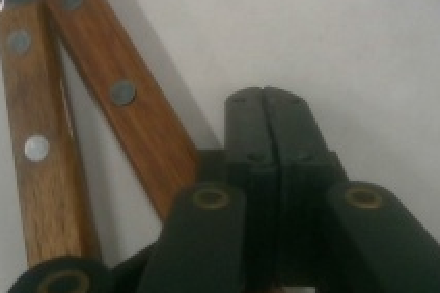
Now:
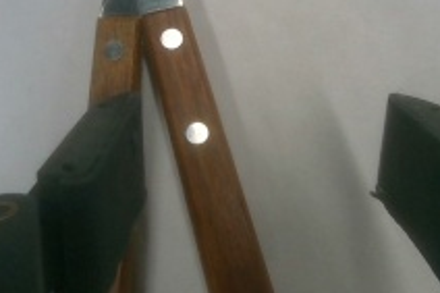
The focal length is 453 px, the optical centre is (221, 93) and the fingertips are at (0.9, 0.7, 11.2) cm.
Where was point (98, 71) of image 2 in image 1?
[9, 69]
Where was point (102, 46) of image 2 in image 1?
[6, 41]
